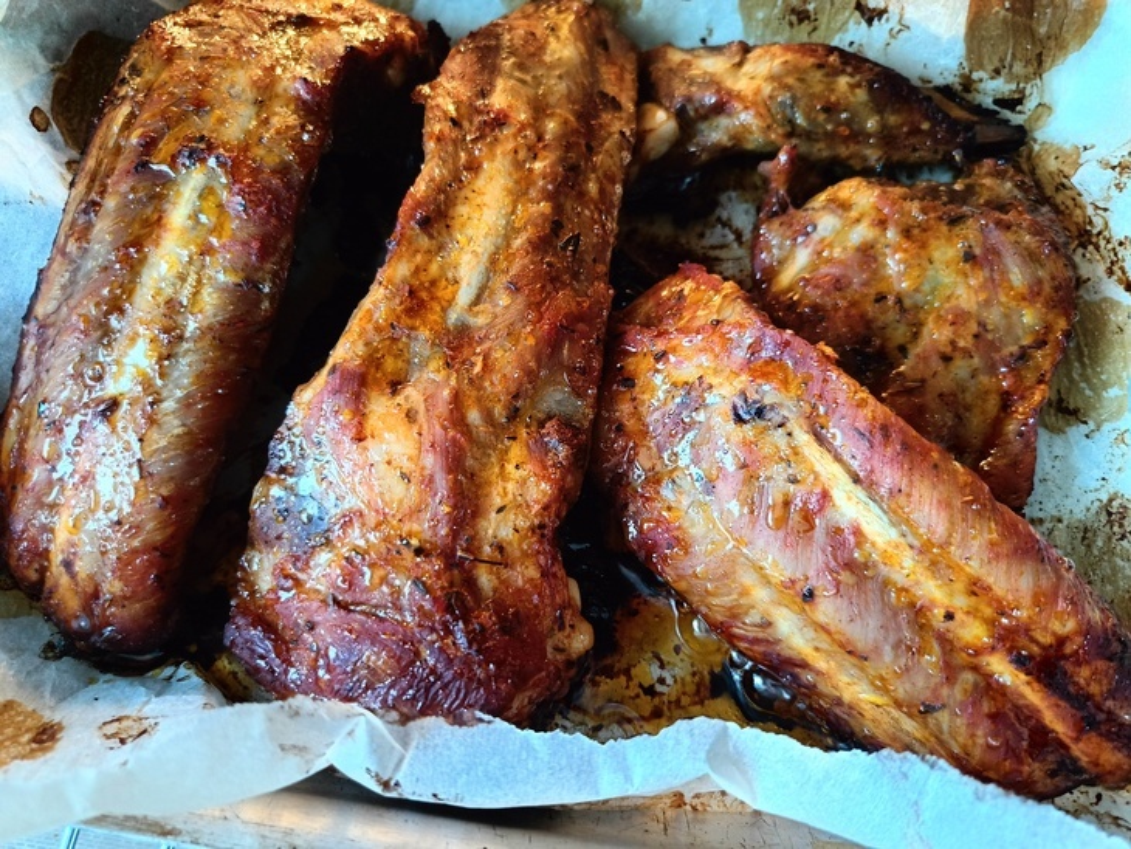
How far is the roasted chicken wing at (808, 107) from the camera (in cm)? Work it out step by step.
Opposite edges: (641, 121), (1024, 131)
Real span ≈ 15.4 cm
Apparent span = √((1024 - 641)² + (131 - 121)²) = 383 px
Focal length ≈ 780 px
Depth = focal length × real span / apparent span = 780 × 15.4 / 383 = 31.4 cm
